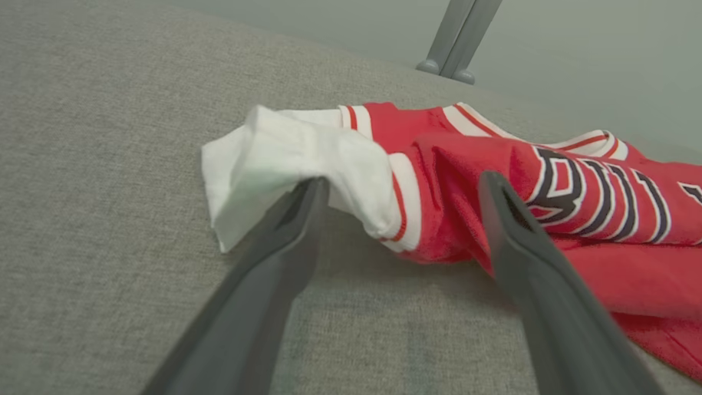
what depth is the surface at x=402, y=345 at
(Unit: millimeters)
roughly 151 millimeters
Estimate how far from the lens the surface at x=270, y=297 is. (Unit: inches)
roughly 2.9 inches
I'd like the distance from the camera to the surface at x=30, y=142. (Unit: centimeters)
roughly 17.4 centimeters
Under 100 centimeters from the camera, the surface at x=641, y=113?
yes
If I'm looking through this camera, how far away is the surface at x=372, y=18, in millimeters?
roughly 562 millimeters
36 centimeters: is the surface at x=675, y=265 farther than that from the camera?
no
